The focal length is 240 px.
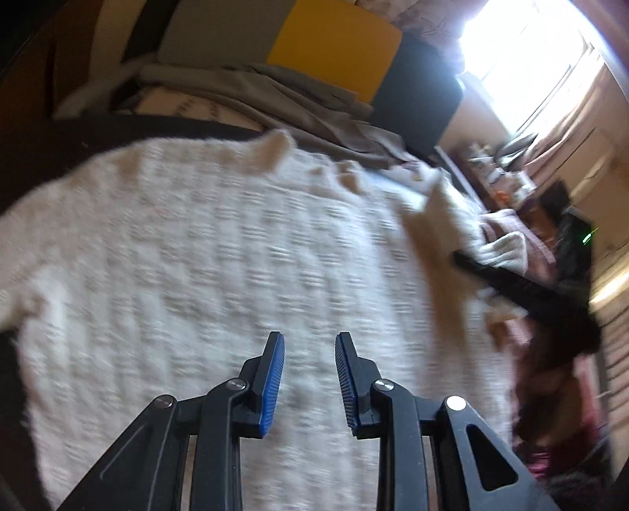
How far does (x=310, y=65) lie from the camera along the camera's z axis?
0.560 metres

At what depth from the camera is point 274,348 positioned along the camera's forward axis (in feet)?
0.340

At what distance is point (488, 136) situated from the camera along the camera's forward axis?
3.164 ft

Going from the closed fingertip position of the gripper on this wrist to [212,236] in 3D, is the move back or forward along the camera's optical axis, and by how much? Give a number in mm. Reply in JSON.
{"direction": "forward", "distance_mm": 33}

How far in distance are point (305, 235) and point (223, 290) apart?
83 millimetres

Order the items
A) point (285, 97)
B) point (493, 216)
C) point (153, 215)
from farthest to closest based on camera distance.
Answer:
point (285, 97) → point (493, 216) → point (153, 215)

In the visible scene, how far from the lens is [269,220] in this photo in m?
0.191

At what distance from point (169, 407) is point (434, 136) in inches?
42.07

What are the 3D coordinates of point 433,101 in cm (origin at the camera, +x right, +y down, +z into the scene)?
(46.9, -65.1, 66.0)

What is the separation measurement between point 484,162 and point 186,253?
1457mm

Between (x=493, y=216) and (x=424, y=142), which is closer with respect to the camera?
(x=493, y=216)

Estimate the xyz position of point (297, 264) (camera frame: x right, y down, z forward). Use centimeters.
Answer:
(-1.0, -0.6, 17.9)

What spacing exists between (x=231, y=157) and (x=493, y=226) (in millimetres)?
469

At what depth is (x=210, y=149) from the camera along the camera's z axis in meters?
0.200

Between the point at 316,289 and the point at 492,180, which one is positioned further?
the point at 492,180

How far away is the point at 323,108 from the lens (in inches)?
22.52

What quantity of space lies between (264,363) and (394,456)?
6.3 centimetres

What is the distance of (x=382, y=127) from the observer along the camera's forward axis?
71.5 centimetres

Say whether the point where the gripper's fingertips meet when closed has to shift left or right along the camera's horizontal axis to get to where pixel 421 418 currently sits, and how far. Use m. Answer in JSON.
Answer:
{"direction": "right", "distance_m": 0.036}

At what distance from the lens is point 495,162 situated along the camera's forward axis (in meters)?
1.024

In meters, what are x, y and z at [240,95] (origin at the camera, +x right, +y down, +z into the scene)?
(-0.168, -0.430, 0.455)

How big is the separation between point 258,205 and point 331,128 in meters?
0.483

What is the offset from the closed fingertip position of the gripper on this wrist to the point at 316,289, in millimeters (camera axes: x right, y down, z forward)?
(5, -22, 44)

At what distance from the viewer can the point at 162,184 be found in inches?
6.54

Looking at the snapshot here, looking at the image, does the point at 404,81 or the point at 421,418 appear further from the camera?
the point at 404,81

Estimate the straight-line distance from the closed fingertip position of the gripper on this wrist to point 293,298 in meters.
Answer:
0.039

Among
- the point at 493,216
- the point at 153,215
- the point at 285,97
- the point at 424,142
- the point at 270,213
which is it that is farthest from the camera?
the point at 424,142
